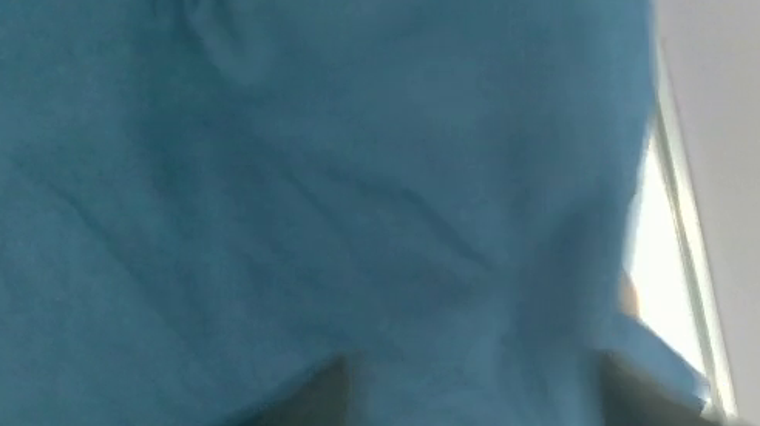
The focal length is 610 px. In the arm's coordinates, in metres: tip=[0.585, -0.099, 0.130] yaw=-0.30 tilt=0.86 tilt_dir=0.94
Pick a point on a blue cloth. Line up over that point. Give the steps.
Blue cloth: pixel (369, 179)
Going straight down, the gripper lands at: (450, 351)
Gap right in the picture ~ -0.020 m
Gap up in the picture ~ 0.044 m
Picture right, in the arm's axes = (cos(yaw), sin(yaw)) = (cos(-0.30), sin(-0.30)) = (0.955, -0.296)
Picture up, in the arm's axes = (-sin(yaw), cos(yaw)) = (0.296, 0.955)
Move = gap right * picture right + gap up * picture up = -0.020 * (0.955, -0.296) + 0.044 * (0.296, 0.955) = (-0.006, 0.048) m
Goal = tip + move = (0.585, -0.099) + (-0.006, 0.048) = (0.579, -0.051) m
Distance to move = sqrt((-0.006)**2 + 0.048**2) = 0.048 m
Lined up to begin with (within 0.02 m)? 0.048 >= 0.02, so no
